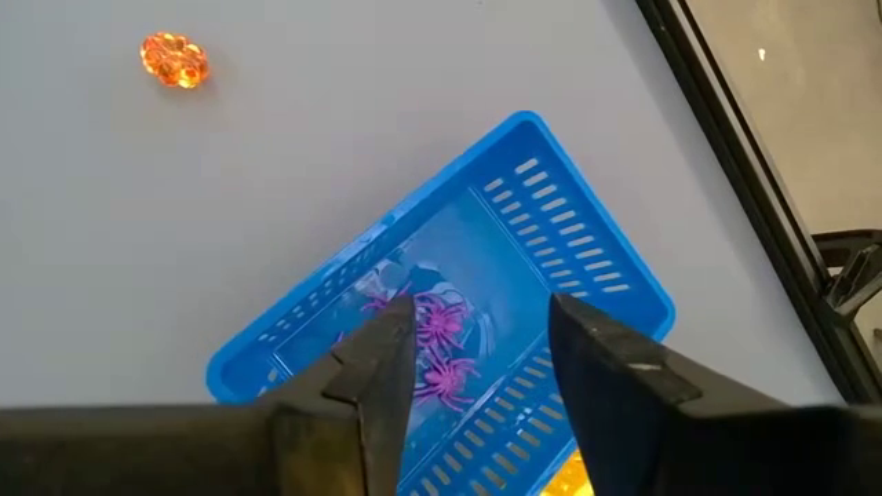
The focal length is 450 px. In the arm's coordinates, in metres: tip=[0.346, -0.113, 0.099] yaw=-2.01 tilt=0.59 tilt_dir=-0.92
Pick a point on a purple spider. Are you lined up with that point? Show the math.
Purple spider: pixel (443, 316)
Where the gripper would land: (394, 318)
Gap right in the image ≈ 0.024 m
Gap up in the image ≈ 0.001 m
Image right, in the arm's axes = (cos(yaw), sin(yaw)) = (cos(-2.01), sin(-2.01)) = (-0.425, -0.905)
Image up, in the arm's axes = (-sin(yaw), cos(yaw)) = (0.905, -0.425)
Move = gap right × image right + gap up × image up = 0.024 × (-0.425, -0.905) + 0.001 × (0.905, -0.425) = (-0.009, -0.022) m
Goal = tip + move = (0.346, -0.113) + (-0.009, -0.022) = (0.337, -0.135) m
Distance to move = √((-0.009)² + (-0.022)²) = 0.024 m
Lined up (within 0.02 m)? 0.024 ≥ 0.02, so no
